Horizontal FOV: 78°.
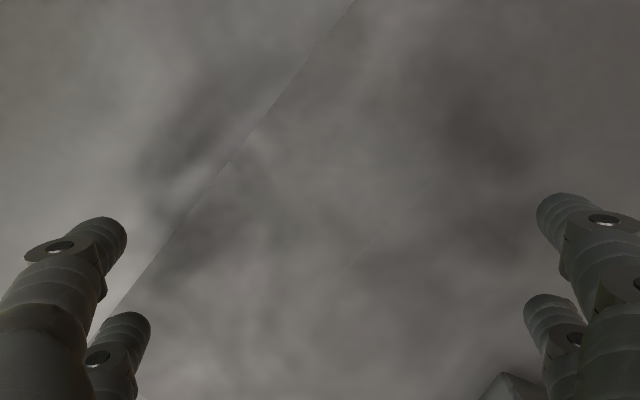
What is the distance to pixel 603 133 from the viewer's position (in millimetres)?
140

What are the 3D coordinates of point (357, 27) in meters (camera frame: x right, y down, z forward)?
(0.012, -0.056, 0.128)

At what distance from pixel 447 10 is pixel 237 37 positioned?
2.79 inches

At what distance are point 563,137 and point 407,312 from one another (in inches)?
3.48

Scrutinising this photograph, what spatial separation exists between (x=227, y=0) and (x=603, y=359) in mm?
139

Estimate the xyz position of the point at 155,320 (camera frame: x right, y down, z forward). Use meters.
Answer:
(-0.069, 0.050, 0.164)

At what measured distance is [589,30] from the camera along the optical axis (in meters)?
0.129

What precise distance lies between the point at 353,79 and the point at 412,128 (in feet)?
0.089

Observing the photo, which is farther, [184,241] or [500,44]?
[184,241]

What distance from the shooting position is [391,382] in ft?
0.571

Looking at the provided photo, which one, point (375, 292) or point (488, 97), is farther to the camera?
point (375, 292)

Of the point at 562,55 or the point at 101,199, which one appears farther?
the point at 101,199

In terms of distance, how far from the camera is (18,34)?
0.447 ft

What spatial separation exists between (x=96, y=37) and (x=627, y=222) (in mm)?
171

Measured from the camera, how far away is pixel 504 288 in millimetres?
159

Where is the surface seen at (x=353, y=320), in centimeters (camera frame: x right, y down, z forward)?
(1.4, 5.0, 16.4)

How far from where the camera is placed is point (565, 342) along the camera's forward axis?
0.365ft

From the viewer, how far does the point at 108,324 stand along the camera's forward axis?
134 millimetres

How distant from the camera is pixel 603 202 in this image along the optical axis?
0.485ft

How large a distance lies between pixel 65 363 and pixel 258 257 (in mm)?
93

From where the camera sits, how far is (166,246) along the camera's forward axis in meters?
0.153
